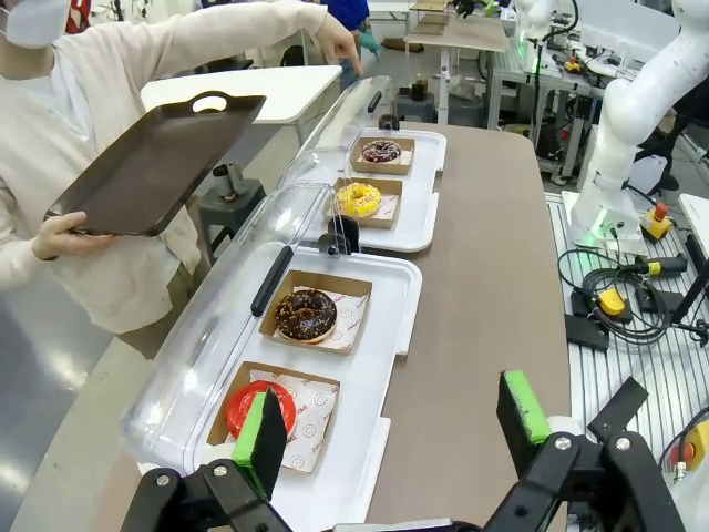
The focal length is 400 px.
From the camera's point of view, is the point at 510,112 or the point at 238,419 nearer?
the point at 238,419

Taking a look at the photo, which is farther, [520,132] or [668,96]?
[520,132]

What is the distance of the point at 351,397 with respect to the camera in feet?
1.70

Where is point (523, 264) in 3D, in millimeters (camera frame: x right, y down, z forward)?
(306, -12, 679)

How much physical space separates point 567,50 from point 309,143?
8.161 ft

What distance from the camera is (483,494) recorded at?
1.367 ft

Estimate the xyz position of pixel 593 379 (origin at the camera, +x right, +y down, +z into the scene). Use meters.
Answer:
(0.464, 0.210, 0.660)

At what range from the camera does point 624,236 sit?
0.88m

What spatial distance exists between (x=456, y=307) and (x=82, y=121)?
0.66 m

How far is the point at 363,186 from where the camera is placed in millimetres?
812

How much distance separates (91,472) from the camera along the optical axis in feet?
3.91

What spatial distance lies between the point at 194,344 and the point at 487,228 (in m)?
0.58

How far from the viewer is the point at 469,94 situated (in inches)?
102.42

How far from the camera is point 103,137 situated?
0.53 meters

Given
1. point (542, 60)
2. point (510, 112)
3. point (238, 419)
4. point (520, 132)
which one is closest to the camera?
point (238, 419)

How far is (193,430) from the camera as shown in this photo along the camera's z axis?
321 millimetres

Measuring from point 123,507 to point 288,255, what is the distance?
40.7 centimetres

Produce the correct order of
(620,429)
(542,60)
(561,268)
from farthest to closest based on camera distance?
1. (542,60)
2. (561,268)
3. (620,429)

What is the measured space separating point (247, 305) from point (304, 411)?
0.589 feet

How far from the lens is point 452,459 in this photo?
1.487 ft

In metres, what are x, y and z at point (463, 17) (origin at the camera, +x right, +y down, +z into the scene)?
(0.803, -1.847, 2.437)

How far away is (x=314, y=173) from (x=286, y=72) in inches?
48.47

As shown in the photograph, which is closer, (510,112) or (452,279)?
(452,279)
